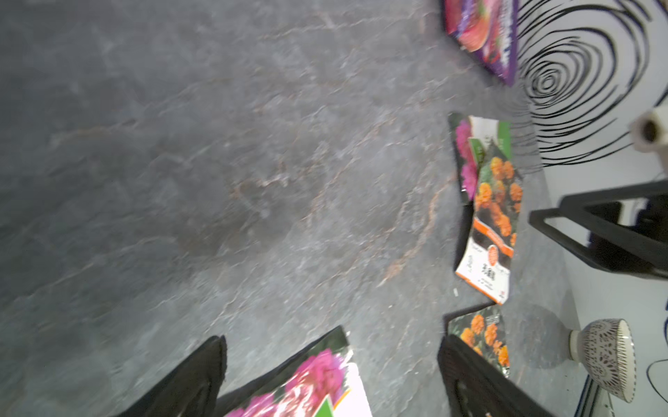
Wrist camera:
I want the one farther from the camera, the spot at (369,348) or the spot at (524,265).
the spot at (524,265)
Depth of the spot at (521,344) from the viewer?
~320 millimeters
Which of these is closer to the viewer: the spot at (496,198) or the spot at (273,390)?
the spot at (273,390)
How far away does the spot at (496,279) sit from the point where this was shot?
~290 millimeters
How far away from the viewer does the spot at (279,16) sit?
~175 millimeters
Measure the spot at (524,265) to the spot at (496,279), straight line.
~101 millimeters
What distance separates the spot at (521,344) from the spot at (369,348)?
~274 millimeters
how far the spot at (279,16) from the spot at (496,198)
~311 millimeters
